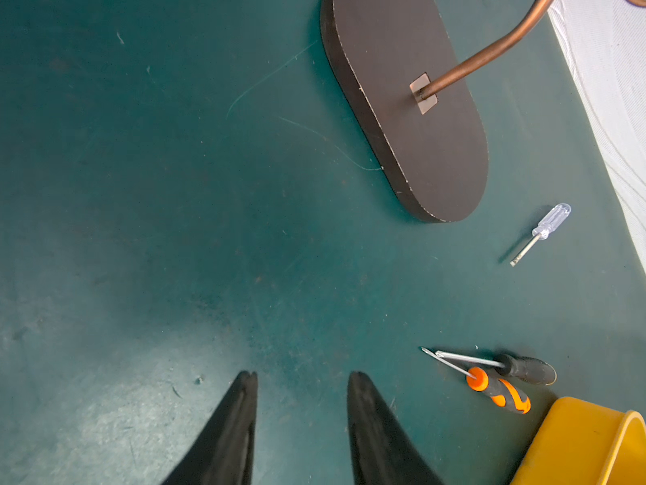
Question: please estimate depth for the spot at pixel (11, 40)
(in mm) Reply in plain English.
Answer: Its depth is about 116 millimetres.

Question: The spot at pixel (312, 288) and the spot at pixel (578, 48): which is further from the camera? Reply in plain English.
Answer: The spot at pixel (578, 48), it's more distant.

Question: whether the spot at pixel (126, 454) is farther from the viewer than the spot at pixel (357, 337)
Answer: no

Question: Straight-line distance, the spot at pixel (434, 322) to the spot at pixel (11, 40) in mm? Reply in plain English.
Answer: That's roughly 329 millimetres.

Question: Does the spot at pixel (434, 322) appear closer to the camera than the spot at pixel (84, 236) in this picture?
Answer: no

